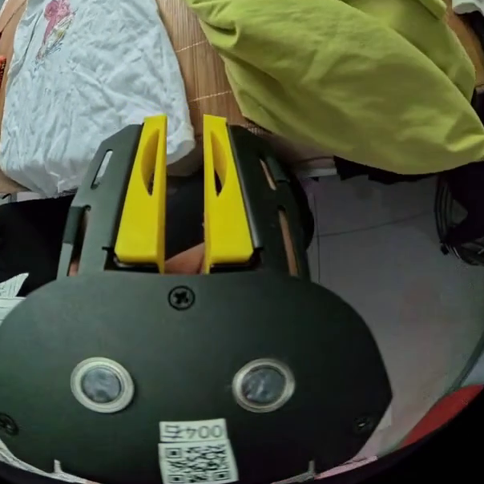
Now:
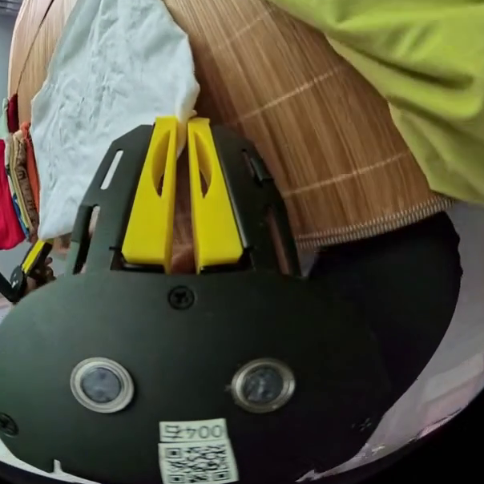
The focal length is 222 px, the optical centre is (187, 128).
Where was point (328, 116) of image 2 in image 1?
[195, 68]
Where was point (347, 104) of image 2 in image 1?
[208, 62]
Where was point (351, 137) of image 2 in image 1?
[204, 81]
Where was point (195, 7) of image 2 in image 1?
out of view
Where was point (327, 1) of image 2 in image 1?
out of view
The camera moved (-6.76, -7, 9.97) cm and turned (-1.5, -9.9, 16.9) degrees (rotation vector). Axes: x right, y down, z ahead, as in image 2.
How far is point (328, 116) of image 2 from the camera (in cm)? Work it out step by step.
Same point in image 1: (195, 68)
Lens distortion: too large to triangulate
Depth ≈ 13.4 cm
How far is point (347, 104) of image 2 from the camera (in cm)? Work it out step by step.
Same point in image 1: (208, 62)
Lens distortion: too large to triangulate
Depth ≈ 12.5 cm
